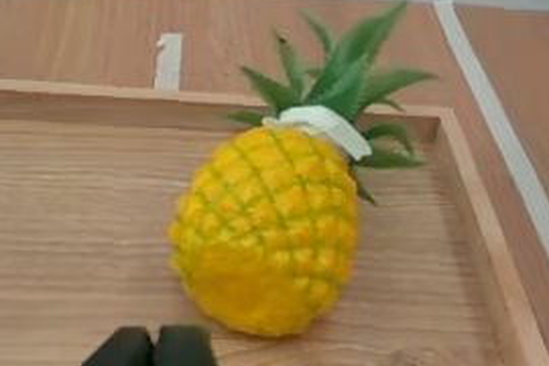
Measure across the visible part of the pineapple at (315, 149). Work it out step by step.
Actual span: about 12.1 cm
Opposite edges: (232, 325), (380, 15)
Span in pixels = sqrt((380 - 232)^2 + (325 - 15)^2) = 344 px
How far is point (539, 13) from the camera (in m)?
0.487
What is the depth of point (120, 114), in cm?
34.1
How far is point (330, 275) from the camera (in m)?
0.237
